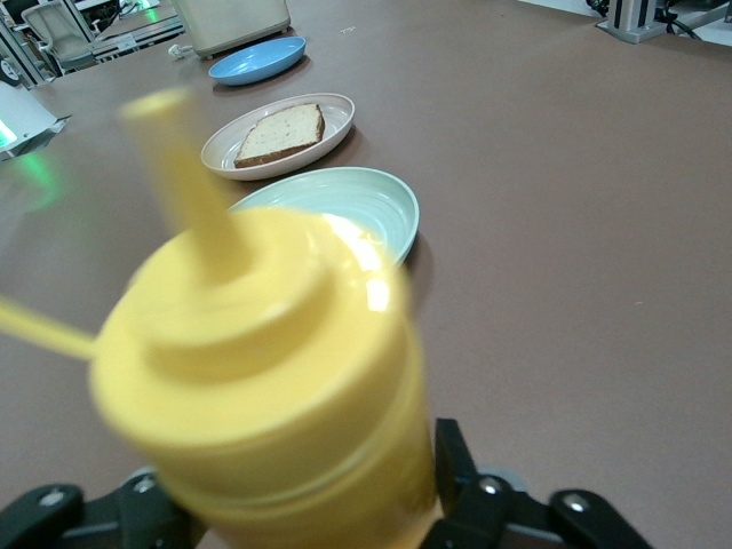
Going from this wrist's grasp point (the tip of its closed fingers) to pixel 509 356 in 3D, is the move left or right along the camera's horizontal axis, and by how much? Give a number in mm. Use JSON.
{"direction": "right", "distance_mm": 92}

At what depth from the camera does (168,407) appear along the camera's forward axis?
7.3 centimetres

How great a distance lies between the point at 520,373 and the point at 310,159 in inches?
13.51

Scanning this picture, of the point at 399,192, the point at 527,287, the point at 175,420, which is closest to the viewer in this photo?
the point at 175,420

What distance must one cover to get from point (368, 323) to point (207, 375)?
29 mm

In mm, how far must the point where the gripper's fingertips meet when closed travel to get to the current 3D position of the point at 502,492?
72

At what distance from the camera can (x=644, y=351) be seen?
237 millimetres

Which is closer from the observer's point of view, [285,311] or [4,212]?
[285,311]

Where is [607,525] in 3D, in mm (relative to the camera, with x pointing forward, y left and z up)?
(95, -52, -54)

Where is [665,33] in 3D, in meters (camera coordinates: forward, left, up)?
(0.539, -0.364, 0.298)

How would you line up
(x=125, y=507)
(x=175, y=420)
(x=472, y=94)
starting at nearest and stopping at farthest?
(x=175, y=420) → (x=125, y=507) → (x=472, y=94)

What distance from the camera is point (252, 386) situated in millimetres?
76

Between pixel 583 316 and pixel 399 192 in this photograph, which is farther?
pixel 399 192

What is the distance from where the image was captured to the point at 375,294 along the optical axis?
0.274 feet

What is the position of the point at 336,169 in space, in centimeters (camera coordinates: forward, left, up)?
(42.7, 3.1, 10.3)

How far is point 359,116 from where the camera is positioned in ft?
1.885

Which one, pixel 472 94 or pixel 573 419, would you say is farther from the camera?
pixel 472 94

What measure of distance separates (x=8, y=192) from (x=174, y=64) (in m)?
0.584

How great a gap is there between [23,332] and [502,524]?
456 millimetres

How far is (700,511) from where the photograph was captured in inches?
7.07

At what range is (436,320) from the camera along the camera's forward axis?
0.289 m

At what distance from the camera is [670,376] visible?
22.3cm

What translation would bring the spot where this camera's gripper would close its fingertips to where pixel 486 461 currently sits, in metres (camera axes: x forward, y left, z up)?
(0.051, -0.068, -0.031)

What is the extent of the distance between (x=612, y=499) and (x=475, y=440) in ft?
0.207

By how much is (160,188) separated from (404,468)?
0.556 metres

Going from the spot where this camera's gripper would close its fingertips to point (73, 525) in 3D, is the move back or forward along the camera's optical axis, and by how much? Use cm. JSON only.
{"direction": "back", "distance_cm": 6.5}

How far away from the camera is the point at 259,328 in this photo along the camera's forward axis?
7.4 centimetres
